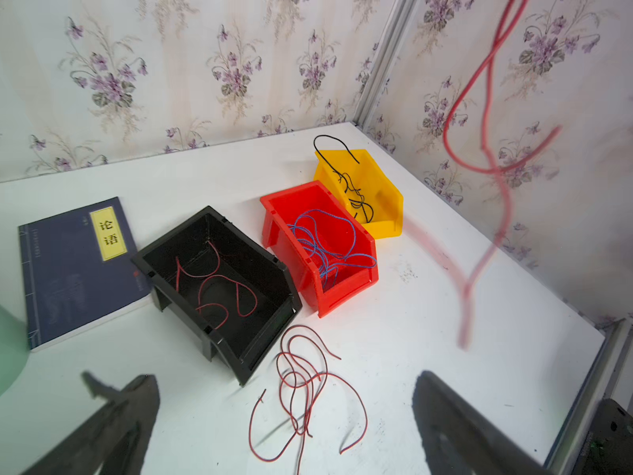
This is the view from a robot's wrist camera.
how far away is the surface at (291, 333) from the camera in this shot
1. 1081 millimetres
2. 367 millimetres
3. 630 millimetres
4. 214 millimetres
2.
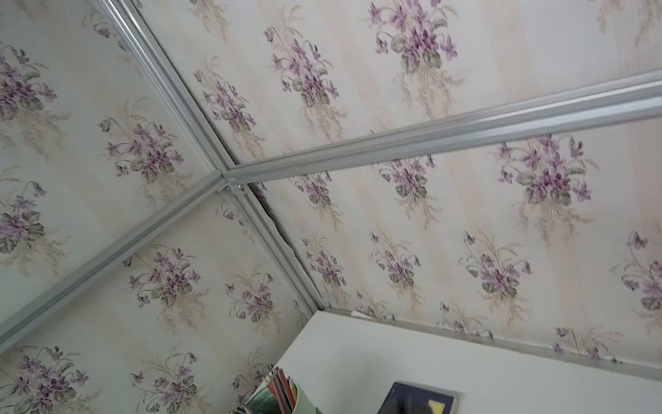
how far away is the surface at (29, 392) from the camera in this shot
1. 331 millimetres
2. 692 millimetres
2.
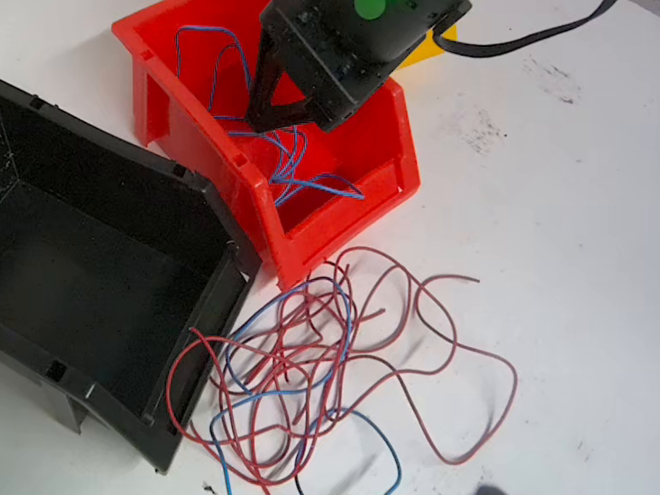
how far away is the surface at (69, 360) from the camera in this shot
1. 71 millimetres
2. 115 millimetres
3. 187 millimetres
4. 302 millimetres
4.
